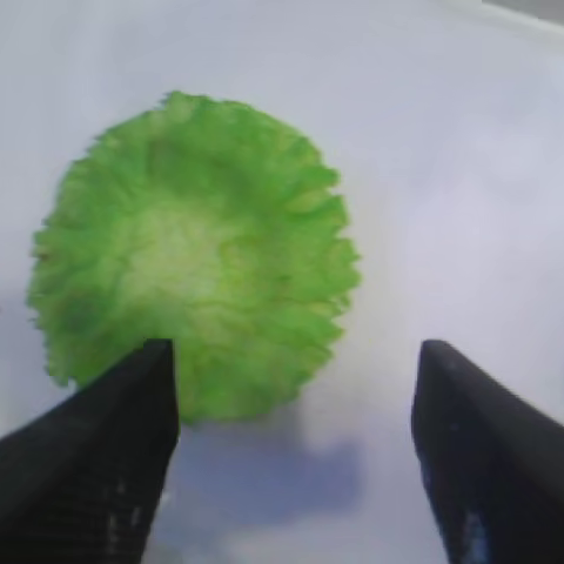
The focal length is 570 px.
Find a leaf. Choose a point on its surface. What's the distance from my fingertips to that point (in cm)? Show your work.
Where the fingertips would meet: pixel (294, 381), depth ≈ 12.2 cm
Leaf: pixel (196, 302), depth ≈ 20.0 cm
Ahead = object depth − fingertip depth = 20.0 − 12.2 = 7.8 cm
Right of the fingertips ≈ -3.5 cm
Down from the fingertips ≈ -1.2 cm
Distance = √(ahead² + right² + down²) = √(7.8² + (-3.5)² + (-1.2)²) = 8.6 cm
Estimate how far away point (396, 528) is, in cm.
21.3
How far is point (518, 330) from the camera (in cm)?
20.7
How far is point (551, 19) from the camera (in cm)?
20.2
